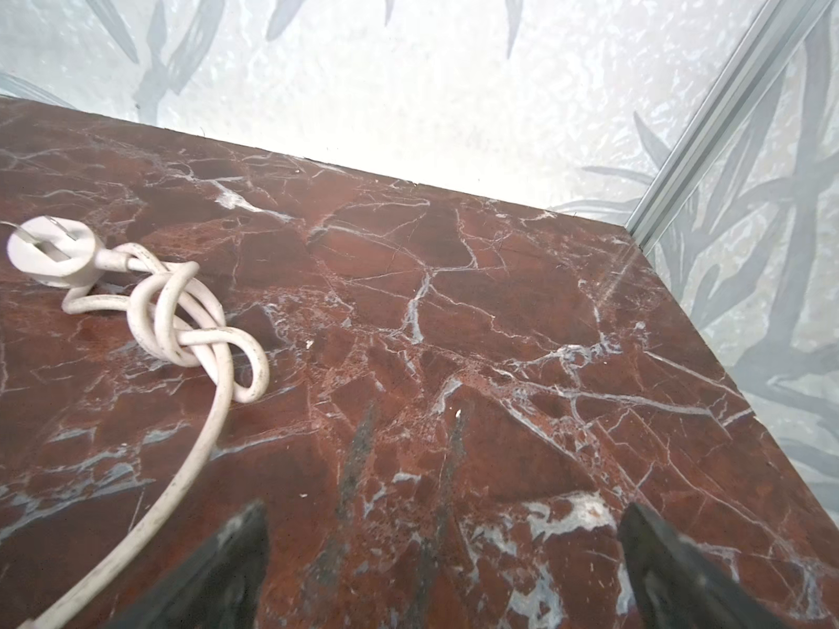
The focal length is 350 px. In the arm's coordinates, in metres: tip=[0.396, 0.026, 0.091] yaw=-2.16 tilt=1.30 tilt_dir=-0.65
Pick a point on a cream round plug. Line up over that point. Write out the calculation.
Cream round plug: at (51, 253)
Where the gripper would land: (396, 597)
Offset right in the picture ≈ -0.201 m
Offset up in the picture ≈ 0.130 m
Picture right, in the arm's axes = (cos(yaw), sin(yaw)) = (cos(-2.16), sin(-2.16)) = (-0.556, -0.831)
Picture up, in the arm's axes = (-sin(yaw), cos(yaw)) = (0.831, -0.556)
Move = offset right × picture right + offset up × picture up = -0.201 × (-0.556, -0.831) + 0.130 × (0.831, -0.556) = (0.220, 0.095) m
Goal = tip + move = (0.396, 0.026) + (0.220, 0.095) = (0.616, 0.121) m
Distance to move = √(0.220² + 0.095²) = 0.240 m
Lined up already (within 0.02 m)? 0.240 ≥ 0.02, so no
